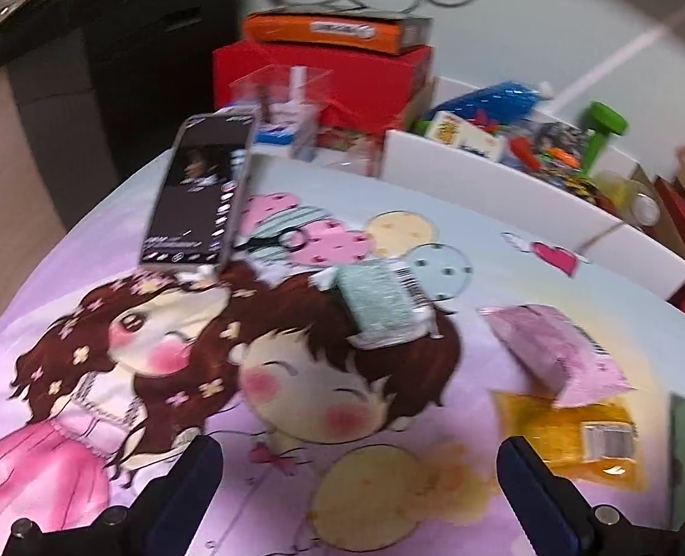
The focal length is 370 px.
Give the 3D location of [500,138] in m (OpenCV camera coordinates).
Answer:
(0.231, -0.219, 0.486)

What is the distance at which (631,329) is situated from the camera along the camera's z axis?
26.4cm

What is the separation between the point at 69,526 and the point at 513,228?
0.438 m

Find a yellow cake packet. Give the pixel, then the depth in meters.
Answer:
[575, 445], 0.152 meters

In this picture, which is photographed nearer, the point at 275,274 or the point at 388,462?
the point at 388,462

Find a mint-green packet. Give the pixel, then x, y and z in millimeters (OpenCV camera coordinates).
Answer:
(386, 302), at (28, 15, 229)

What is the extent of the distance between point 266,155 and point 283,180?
6.3 cm

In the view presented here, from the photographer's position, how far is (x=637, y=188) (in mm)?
377

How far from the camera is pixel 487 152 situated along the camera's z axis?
17.49 inches

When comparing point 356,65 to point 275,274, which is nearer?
point 275,274

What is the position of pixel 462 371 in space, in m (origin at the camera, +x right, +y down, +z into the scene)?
(0.079, 0.060, 0.225)

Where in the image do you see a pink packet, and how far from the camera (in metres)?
(558, 356), 0.186 metres

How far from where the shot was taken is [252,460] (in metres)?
0.176

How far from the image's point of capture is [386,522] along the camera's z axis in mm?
158

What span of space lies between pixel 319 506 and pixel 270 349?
3.91 inches

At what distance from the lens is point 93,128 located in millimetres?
396

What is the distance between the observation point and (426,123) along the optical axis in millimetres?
491

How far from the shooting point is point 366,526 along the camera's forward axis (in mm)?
156

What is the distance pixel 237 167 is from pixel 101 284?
147 millimetres

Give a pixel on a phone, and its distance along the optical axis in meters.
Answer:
(201, 193), 0.283 meters

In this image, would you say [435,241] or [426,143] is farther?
[426,143]
